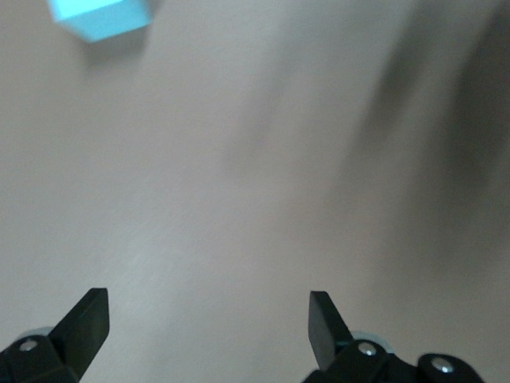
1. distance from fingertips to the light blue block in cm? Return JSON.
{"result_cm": 24.8}
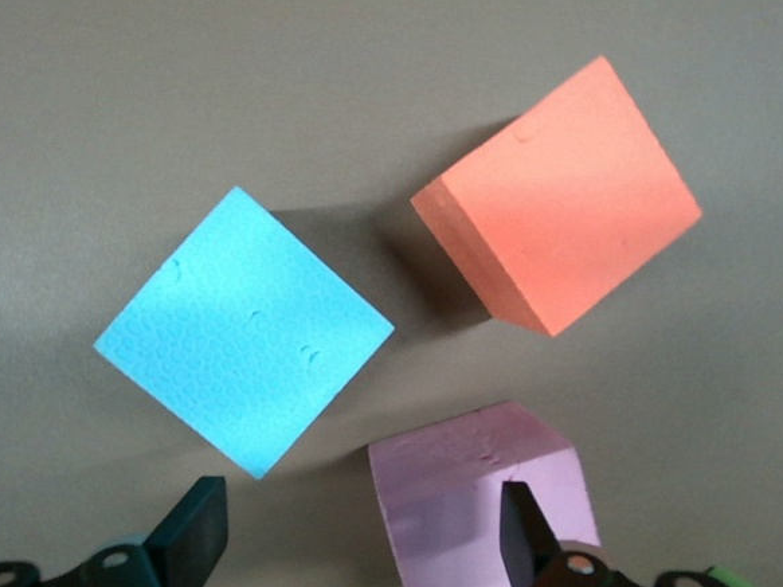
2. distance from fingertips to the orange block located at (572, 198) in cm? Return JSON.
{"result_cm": 11.6}
